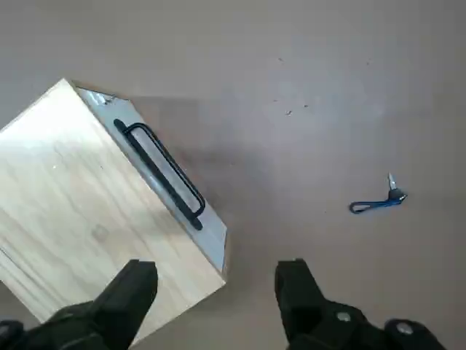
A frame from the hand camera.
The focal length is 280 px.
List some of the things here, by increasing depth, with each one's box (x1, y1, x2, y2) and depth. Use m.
- wooden box: [0, 79, 226, 340]; 0.376 m
- key with blue strap: [349, 173, 407, 214]; 0.580 m

